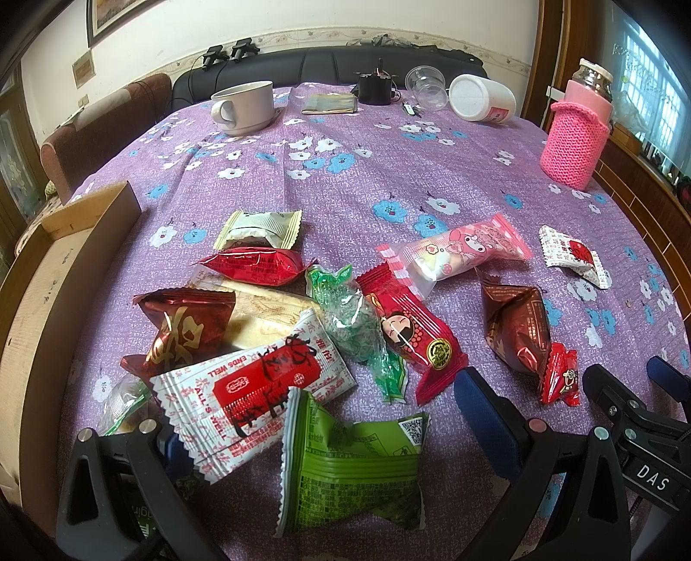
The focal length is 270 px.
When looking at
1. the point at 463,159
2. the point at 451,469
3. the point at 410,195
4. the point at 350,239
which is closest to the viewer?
the point at 451,469

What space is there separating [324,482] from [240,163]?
0.855ft

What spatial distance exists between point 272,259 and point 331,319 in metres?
0.044

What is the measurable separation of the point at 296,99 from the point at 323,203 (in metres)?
0.348

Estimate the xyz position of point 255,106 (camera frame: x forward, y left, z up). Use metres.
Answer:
(0.258, 0.109, 0.230)

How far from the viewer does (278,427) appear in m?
0.077

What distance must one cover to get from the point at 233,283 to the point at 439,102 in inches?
17.54

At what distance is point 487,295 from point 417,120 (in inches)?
13.26

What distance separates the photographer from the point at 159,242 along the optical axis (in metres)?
0.164

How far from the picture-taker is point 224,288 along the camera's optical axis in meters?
0.128

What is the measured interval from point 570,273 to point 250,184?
26.6cm

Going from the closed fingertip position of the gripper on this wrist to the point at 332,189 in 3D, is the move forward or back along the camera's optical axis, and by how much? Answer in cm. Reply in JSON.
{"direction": "forward", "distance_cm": 6.3}

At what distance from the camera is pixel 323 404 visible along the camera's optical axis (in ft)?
0.308

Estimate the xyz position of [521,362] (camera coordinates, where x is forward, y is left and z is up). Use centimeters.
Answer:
(8.1, -6.7, -2.6)

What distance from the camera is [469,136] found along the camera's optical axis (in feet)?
0.941

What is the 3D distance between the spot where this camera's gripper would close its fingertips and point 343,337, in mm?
31

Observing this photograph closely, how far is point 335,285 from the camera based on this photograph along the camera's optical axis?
0.114m

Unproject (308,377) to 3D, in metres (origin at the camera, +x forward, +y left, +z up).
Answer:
(0.090, 0.012, -0.030)

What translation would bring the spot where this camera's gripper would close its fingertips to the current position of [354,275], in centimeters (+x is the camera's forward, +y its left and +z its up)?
(1.4, -0.7, 4.4)

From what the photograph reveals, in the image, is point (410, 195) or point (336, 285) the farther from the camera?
point (410, 195)

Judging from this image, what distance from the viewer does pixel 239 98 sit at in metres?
0.237

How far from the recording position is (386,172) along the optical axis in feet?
0.683

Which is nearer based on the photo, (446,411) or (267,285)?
(446,411)

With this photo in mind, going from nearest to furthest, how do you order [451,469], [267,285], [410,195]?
[451,469]
[267,285]
[410,195]

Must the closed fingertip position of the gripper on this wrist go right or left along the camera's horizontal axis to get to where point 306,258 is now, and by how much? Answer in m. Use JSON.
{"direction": "left", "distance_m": 0.020}

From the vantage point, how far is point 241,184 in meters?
0.200
